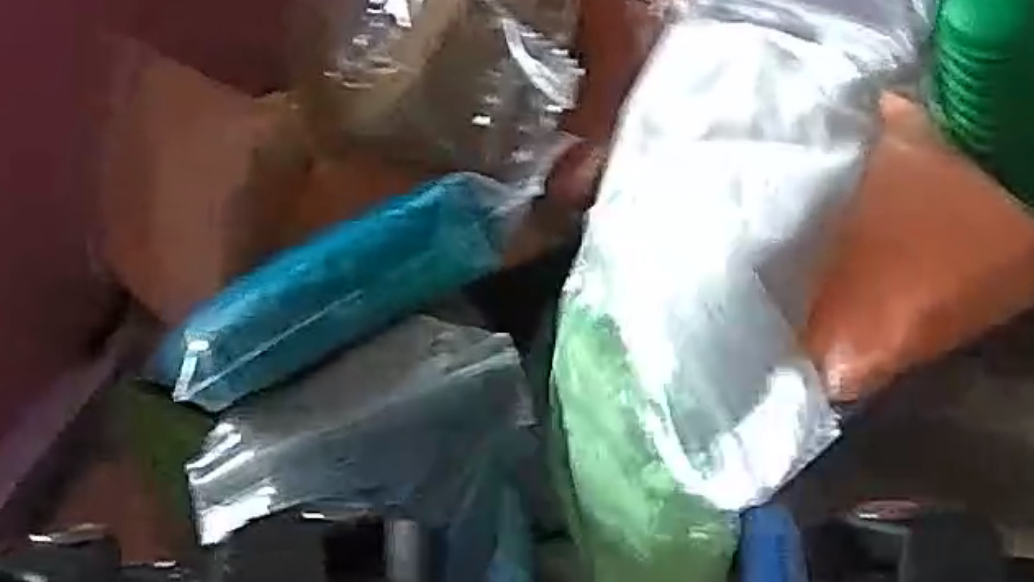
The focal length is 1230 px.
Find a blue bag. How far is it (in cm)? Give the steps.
Position in the image: (341, 297)
Edge pixels: (309, 237), (361, 341)
Size in pixels = sqrt((361 - 309)**2 + (341 - 237)**2) = 116 px
Real size ~ 1.6 cm
Distance from the camera = focal length * real size / size in pixels = 1230 * 1.6 / 116 = 17.0 cm
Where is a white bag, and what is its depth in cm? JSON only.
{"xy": [736, 182], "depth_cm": 14.9}
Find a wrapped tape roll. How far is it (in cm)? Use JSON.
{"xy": [443, 17], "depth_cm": 18.7}
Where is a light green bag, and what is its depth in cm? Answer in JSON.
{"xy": [638, 510], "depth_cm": 14.1}
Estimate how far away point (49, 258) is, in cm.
23.2
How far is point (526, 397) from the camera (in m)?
0.170
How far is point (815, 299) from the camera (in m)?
0.153
